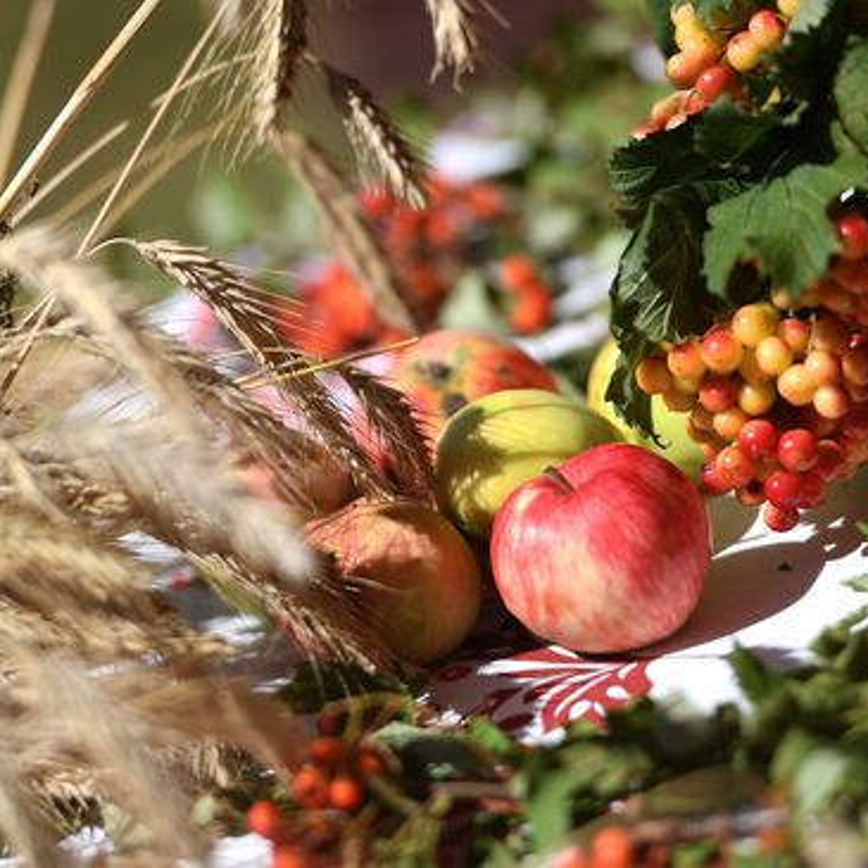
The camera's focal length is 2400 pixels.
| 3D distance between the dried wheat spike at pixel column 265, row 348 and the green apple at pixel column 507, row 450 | 113 mm. |
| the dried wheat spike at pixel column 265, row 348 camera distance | 750 mm. |
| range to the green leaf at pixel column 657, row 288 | 734 mm. |
